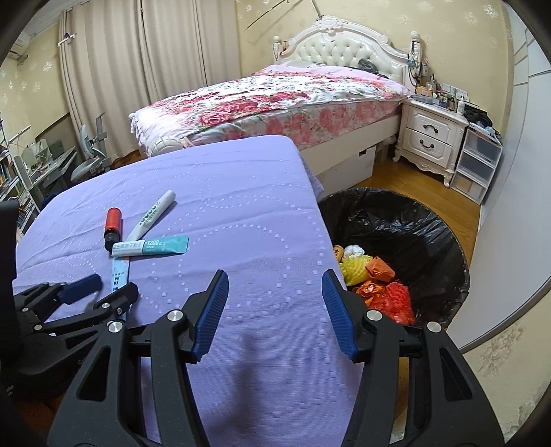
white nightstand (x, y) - (x=430, y=138)
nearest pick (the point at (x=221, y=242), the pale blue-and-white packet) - Not visible.
